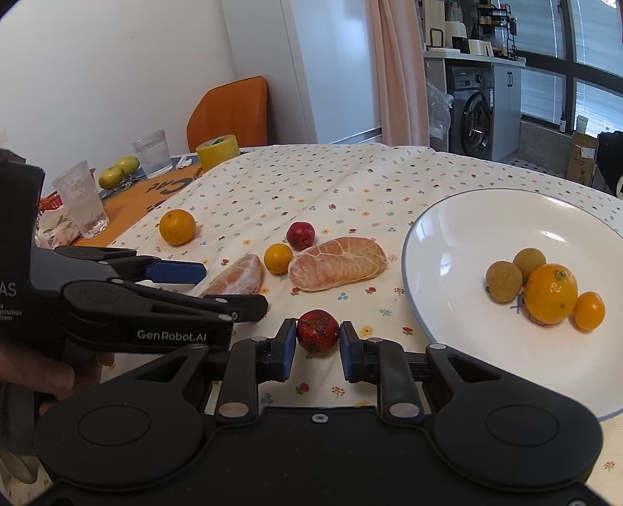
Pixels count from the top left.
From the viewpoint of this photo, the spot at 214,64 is 106.0 cm away.
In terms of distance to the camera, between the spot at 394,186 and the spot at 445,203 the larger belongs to the spot at 394,186.
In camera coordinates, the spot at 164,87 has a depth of 98.8 cm.
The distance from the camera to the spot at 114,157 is 97.5 cm.
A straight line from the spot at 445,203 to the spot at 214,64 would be 133.5 cm long.
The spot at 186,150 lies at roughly 119.4 cm from the camera.
